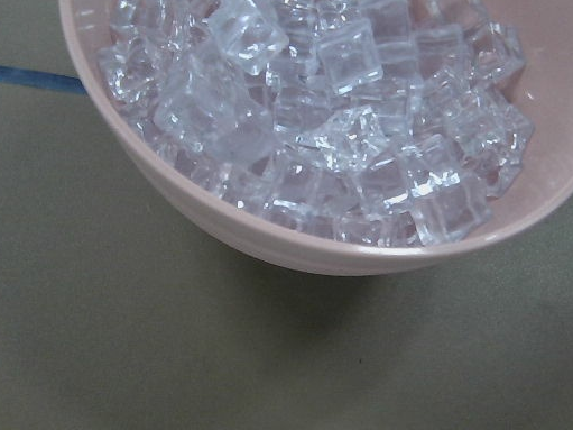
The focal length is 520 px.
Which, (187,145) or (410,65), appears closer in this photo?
(187,145)

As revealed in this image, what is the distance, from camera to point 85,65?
15.8 centimetres

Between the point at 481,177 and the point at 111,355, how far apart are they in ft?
0.557

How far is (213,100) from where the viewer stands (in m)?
0.194

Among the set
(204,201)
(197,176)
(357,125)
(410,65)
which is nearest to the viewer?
(204,201)

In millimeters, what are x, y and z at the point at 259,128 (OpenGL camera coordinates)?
(-10, 33, -199)

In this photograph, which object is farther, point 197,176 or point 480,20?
point 480,20

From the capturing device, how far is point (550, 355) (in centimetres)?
24.9

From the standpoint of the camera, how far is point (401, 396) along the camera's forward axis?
0.751ft

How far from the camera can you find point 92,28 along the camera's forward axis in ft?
0.608

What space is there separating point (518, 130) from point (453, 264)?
0.075m

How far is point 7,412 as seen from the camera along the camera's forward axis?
202 millimetres

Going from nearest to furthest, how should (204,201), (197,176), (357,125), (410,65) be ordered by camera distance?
(204,201) < (197,176) < (357,125) < (410,65)

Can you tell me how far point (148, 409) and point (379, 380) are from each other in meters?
0.099

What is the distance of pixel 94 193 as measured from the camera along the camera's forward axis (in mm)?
246

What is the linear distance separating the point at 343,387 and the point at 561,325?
119 mm

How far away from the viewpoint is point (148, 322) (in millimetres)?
225

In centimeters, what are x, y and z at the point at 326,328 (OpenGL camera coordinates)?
(1.8, -5.1, -23.6)

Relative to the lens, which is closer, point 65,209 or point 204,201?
point 204,201

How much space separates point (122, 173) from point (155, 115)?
72 mm

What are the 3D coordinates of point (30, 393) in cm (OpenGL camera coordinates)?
(-9.9, -6.9, -20.6)

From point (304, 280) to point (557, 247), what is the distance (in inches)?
5.63

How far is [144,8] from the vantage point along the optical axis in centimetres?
21.1
